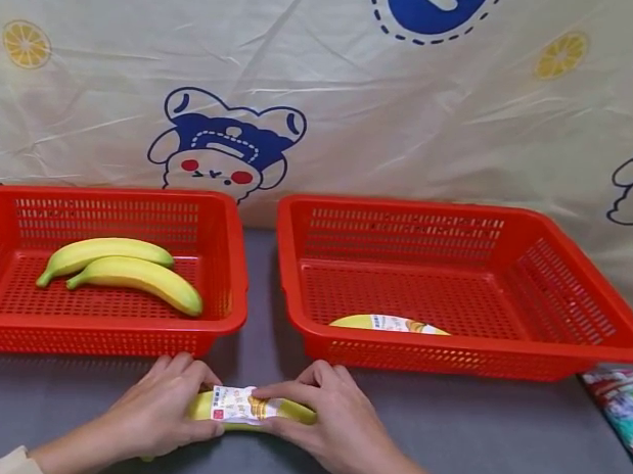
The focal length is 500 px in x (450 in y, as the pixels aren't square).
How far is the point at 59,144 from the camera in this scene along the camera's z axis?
632 mm

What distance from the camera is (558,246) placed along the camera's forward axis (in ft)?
2.32

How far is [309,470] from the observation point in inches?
18.88

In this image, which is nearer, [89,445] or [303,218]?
[89,445]

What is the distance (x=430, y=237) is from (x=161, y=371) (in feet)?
1.69

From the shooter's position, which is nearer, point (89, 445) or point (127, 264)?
point (89, 445)

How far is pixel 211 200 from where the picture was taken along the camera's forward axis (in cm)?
66.4

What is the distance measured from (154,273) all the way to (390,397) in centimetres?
30.9

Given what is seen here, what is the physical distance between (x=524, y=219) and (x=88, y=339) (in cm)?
58.7

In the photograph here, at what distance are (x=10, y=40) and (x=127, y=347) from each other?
430mm

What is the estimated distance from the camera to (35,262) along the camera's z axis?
623 mm

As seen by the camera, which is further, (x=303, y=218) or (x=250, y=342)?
(x=303, y=218)

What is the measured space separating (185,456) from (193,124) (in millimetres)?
431

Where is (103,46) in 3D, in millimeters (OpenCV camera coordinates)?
(-242, -247, 541)

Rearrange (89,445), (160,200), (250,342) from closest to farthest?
1. (89,445)
2. (250,342)
3. (160,200)

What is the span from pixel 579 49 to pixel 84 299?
68.1cm

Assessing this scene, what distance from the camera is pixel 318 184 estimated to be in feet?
2.36

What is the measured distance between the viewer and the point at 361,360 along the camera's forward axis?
563 millimetres

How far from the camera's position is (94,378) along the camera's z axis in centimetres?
50.6

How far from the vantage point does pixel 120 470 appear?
1.426ft

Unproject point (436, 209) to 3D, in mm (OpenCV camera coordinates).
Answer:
(160, -43, 777)

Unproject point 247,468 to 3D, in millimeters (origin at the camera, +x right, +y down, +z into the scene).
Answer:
(-65, 245, 469)

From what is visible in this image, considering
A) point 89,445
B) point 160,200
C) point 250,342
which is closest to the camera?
point 89,445
